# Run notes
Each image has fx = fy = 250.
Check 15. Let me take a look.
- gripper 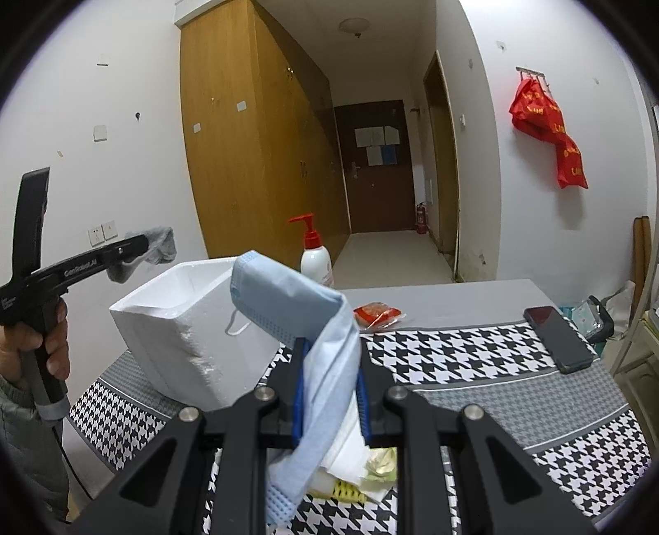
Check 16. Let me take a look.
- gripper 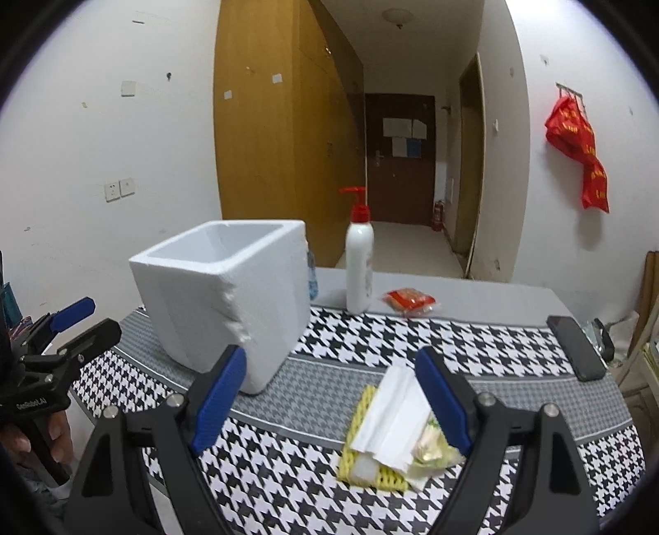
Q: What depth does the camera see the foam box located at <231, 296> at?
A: 8.2 inches
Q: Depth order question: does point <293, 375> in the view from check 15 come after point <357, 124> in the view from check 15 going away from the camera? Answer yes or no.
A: no
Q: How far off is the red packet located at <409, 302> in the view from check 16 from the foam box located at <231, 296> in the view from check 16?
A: 11.5 inches
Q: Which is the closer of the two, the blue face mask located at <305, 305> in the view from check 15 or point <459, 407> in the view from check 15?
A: the blue face mask located at <305, 305> in the view from check 15
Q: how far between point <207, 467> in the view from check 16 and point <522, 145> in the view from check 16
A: 63.8 inches
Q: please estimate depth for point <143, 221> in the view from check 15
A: 43.3 inches
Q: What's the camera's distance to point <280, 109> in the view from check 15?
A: 58.4 inches
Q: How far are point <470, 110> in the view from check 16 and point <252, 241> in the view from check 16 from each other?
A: 109.4 inches
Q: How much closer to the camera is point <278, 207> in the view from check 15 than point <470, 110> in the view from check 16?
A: 13.7 inches
